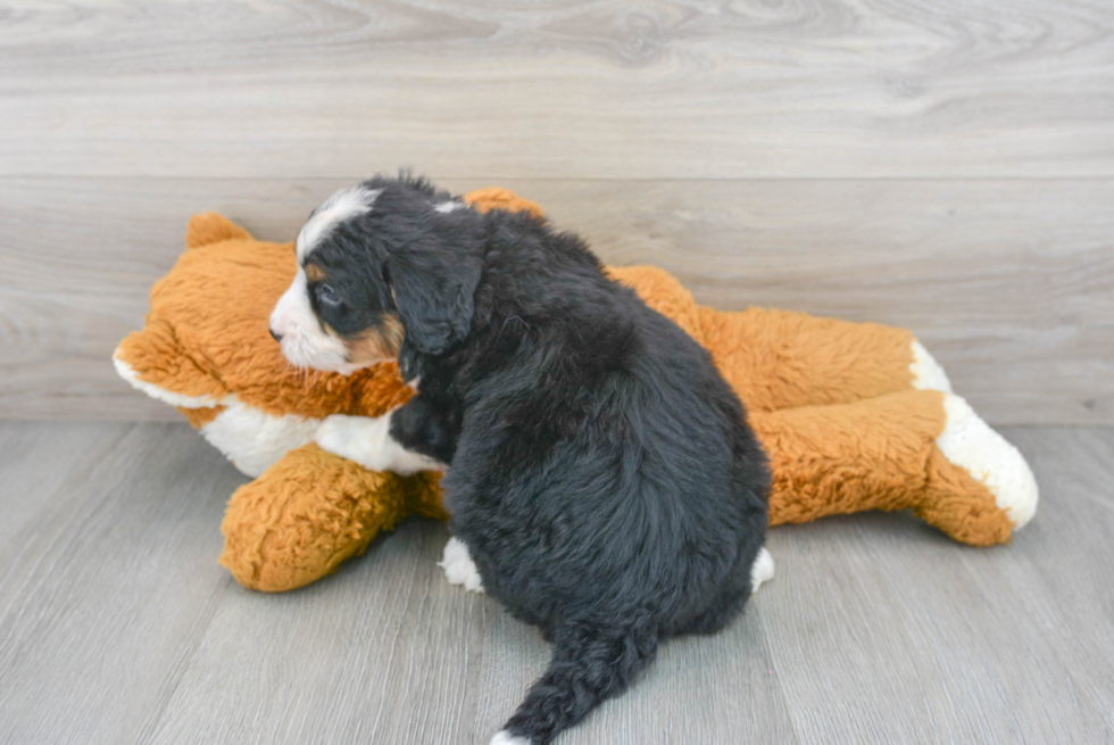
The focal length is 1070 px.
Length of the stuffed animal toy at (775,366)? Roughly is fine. 0.54 m.
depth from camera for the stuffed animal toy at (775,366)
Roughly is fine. 0.69 m.
